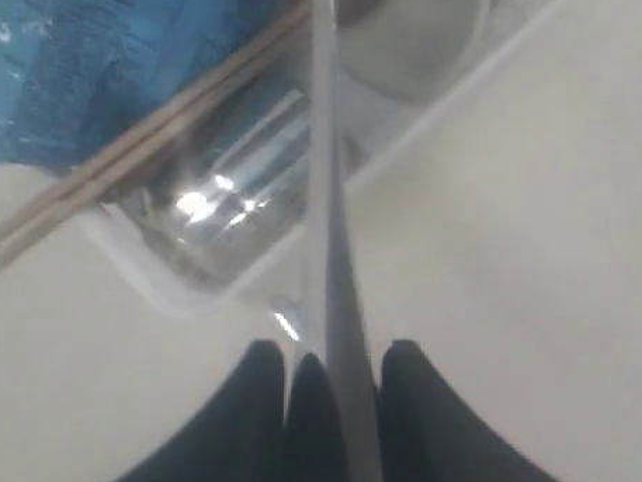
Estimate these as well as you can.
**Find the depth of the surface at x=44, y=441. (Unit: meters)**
0.350 meters

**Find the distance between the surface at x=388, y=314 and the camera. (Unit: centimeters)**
33.7 centimeters

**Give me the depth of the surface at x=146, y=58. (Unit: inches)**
10.2 inches

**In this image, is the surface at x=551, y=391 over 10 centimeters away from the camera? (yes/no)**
yes

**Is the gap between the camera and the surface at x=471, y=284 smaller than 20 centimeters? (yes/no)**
no

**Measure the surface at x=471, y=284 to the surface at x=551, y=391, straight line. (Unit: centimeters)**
6.2 centimeters

